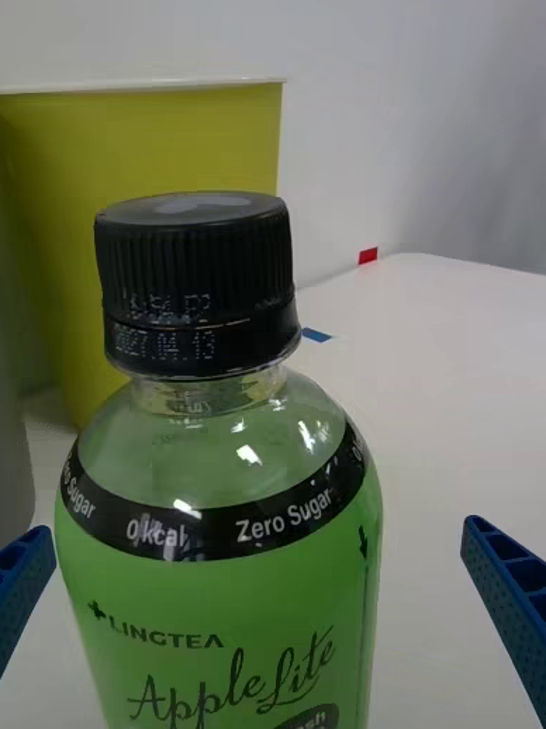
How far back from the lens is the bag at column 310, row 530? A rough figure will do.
no bag visible

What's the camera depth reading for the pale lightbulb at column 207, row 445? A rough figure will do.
pale lightbulb not visible

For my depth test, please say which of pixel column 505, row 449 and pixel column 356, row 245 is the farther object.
pixel column 356, row 245

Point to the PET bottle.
column 223, row 603

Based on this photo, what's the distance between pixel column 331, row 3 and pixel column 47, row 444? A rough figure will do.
52 centimeters

